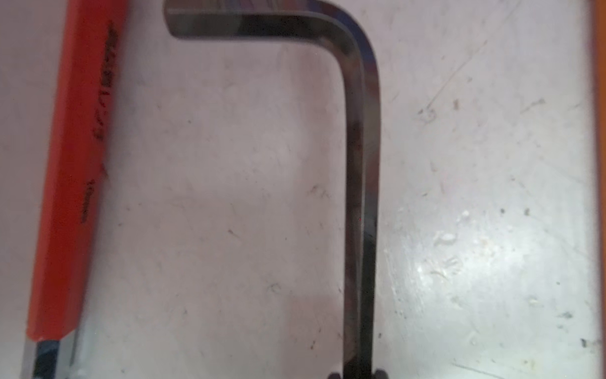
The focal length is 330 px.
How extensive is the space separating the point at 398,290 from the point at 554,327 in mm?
55

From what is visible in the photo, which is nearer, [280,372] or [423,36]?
[423,36]

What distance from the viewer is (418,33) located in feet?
0.299

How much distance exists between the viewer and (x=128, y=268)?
111 mm

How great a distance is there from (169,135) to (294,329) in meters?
0.068

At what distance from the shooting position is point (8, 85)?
106 millimetres

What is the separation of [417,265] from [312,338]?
4.1 cm

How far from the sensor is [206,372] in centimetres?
11.4

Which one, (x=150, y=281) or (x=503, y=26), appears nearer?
(x=503, y=26)

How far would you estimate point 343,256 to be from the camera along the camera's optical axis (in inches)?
4.08

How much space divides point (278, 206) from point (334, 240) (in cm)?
2.0

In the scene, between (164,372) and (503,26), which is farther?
(164,372)

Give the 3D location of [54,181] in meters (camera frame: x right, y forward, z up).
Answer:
(-0.064, 0.098, 0.002)

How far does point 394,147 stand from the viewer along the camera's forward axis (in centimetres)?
9.7

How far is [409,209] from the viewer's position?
9.9 cm

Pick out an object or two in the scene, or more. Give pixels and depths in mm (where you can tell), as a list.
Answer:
- red hex key (74,145): 97 mm
- dark hex key (361,171)

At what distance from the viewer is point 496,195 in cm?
9.6

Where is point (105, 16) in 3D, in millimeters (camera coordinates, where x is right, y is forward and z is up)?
(-48, 93, 40)
